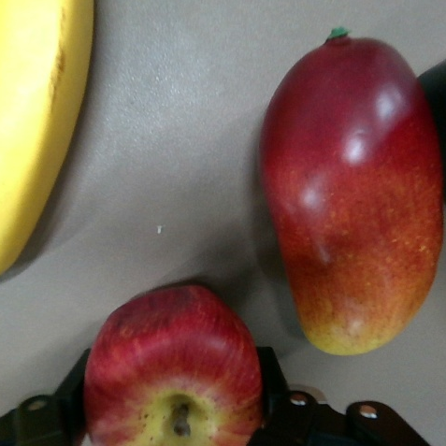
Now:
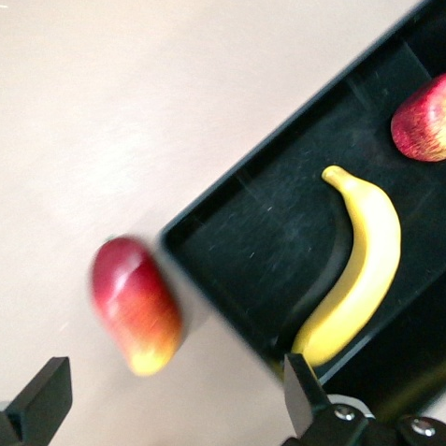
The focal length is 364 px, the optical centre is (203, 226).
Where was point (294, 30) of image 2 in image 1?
out of view
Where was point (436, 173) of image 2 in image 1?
out of view
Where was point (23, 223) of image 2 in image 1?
out of view
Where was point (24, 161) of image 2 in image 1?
out of view
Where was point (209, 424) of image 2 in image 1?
out of view
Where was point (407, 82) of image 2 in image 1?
out of view
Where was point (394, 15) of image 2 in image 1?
out of view
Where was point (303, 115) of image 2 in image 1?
out of view
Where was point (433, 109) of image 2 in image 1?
out of view
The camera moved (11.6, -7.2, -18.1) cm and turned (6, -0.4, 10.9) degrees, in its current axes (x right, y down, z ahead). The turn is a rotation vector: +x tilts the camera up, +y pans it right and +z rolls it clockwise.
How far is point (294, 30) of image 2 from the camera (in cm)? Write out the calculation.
Same point in image 1: out of view, so can't triangulate
Depth ≈ 34.7 cm
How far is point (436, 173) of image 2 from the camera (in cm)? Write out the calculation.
Same point in image 1: out of view, so can't triangulate
Depth ≈ 37.0 cm
